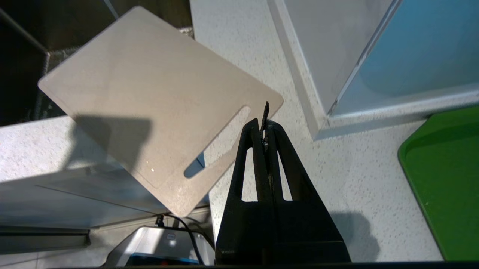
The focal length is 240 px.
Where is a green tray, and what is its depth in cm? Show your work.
Location: (445, 167)
Opposite edges: (438, 113), (438, 247)
Size in pixels = 247 - 113 = 134 px
Physical size ≈ 18.9 cm
Depth = focal length × physical size / size in pixels = 240 × 18.9 / 134 = 33.9 cm
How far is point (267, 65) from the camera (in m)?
0.452
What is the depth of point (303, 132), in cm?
39.3
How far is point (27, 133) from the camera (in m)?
0.414
